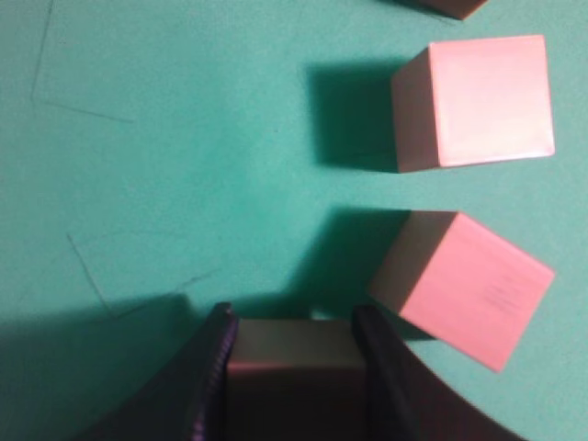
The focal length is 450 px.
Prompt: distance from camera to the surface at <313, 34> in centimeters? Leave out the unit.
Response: 13.6

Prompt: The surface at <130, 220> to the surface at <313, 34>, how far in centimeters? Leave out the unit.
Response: 7.7

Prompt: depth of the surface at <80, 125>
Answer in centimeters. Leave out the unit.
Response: 12.9

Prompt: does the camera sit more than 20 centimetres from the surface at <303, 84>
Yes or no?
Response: no

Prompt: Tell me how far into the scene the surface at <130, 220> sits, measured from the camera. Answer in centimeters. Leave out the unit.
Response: 13.1

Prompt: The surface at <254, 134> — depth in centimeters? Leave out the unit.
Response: 13.4

